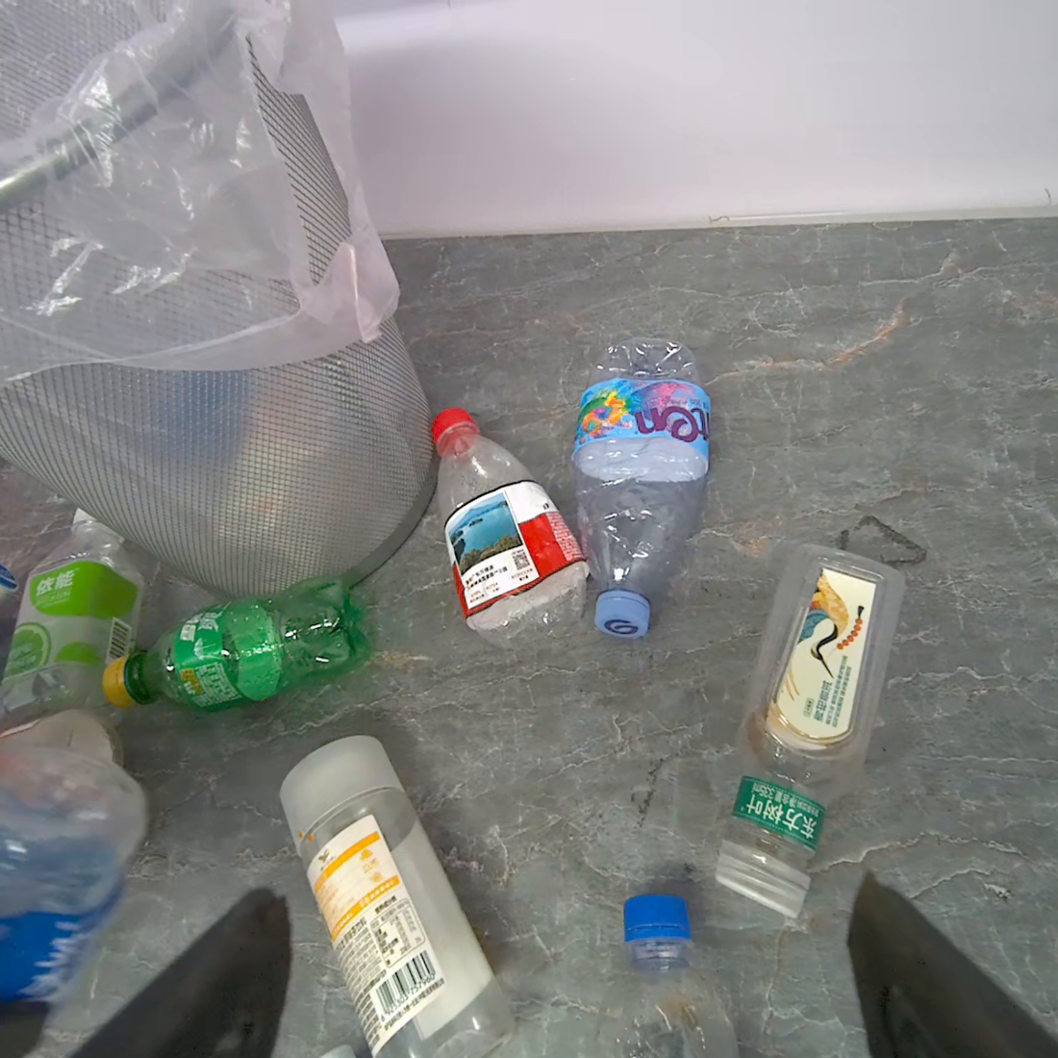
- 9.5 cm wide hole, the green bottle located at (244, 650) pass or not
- yes
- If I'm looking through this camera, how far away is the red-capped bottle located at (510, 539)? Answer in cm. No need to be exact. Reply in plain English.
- The estimated depth of the red-capped bottle located at (510, 539) from the camera is 40 cm.
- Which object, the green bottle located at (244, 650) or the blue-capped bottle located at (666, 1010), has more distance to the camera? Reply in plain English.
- Between the blue-capped bottle located at (666, 1010) and the green bottle located at (244, 650), the one that lies farther from the camera is the green bottle.
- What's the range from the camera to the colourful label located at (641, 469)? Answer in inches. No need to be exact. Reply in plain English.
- The camera is separated from the colourful label located at (641, 469) by 16 in.
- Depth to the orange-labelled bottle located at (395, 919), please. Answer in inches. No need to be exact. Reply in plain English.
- The range from the camera to the orange-labelled bottle located at (395, 919) is 12 in.
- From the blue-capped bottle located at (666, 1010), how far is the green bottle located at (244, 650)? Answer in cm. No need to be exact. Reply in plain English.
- As the crow flies, the blue-capped bottle located at (666, 1010) to the green bottle located at (244, 650) is 28 cm.
